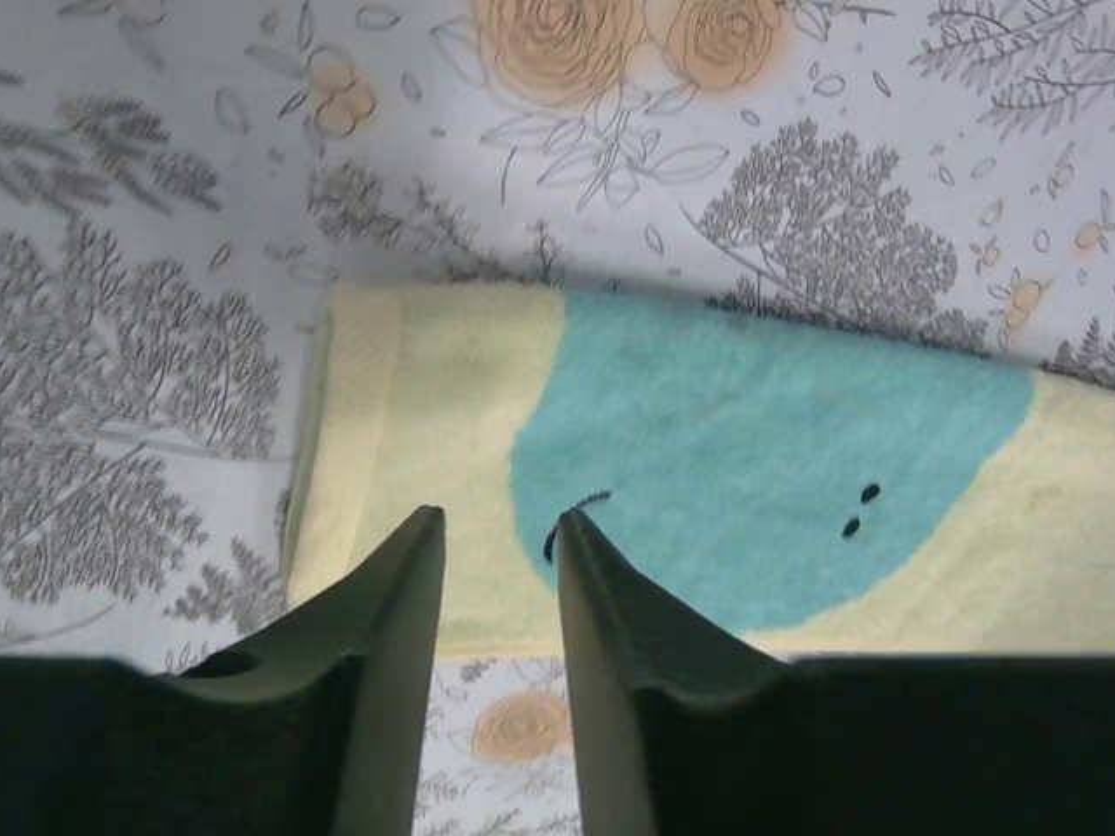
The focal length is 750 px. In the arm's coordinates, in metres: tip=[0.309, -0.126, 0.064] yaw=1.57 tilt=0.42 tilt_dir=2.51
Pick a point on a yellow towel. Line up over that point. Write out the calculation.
Yellow towel: pixel (1081, 558)
Spot straight below the gripper: (454, 412)
Error right in the image ≈ 0.269 m
Error up in the image ≈ -0.115 m
Image right, in the arm's axes = (cos(yaw), sin(yaw)) = (cos(1.57), sin(1.57)) = (0.001, 1.000)
Image up, in the arm's axes = (-sin(yaw), cos(yaw)) = (-1.000, 0.001)
Move = error right × image right + error up × image up = 0.269 × (0.001, 1.000) + (-0.115) × (-1.000, 0.001) = (0.115, 0.269) m
New position = tip + move = (0.309, -0.126) + (0.115, 0.269) = (0.424, 0.143) m
Length of the move = √(0.115² + 0.269²) = 0.293 m
Lined up before the move (within 0.02 m)? 0.293 ≥ 0.02, so no
